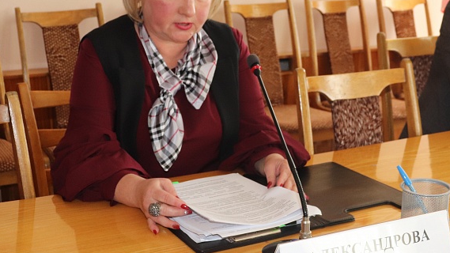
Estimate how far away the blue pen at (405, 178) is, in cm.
108.4
